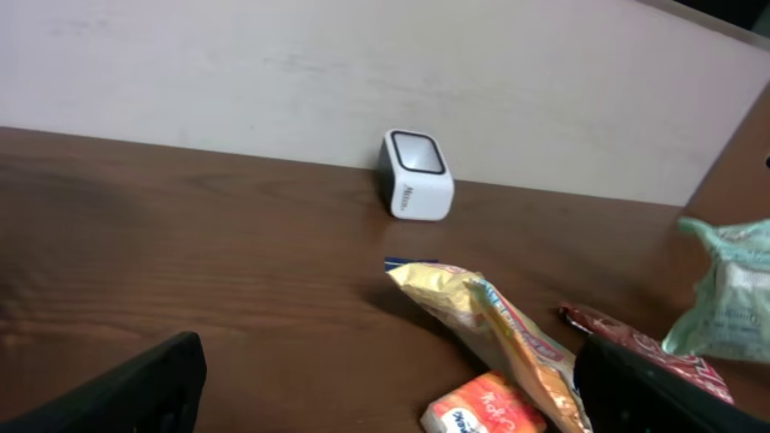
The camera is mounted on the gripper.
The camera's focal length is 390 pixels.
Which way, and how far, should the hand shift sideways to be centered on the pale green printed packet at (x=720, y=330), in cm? That's 16.3 centimeters right.
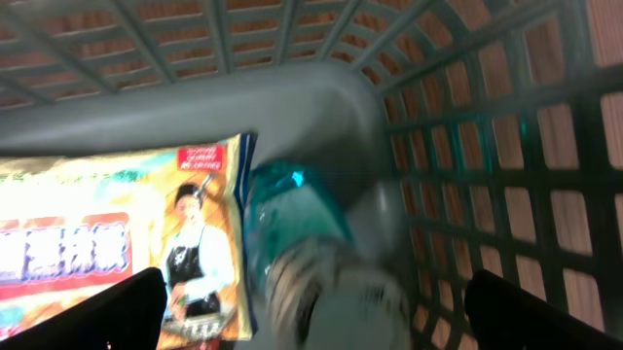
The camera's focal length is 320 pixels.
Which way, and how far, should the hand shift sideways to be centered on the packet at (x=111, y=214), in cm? That's 11.5 centimeters left.
